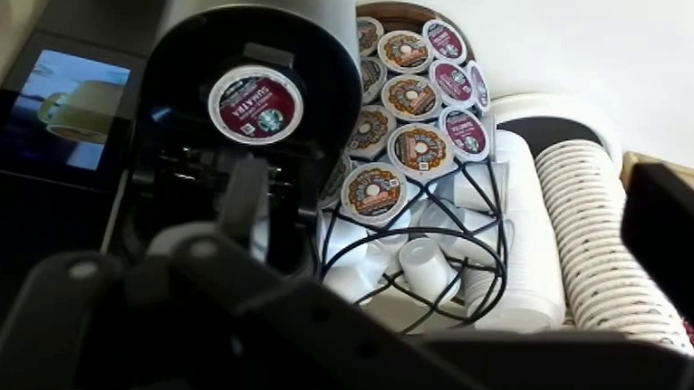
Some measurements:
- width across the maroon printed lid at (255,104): 0.050 meters.
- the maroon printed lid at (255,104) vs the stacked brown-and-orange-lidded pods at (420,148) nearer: The maroon printed lid.
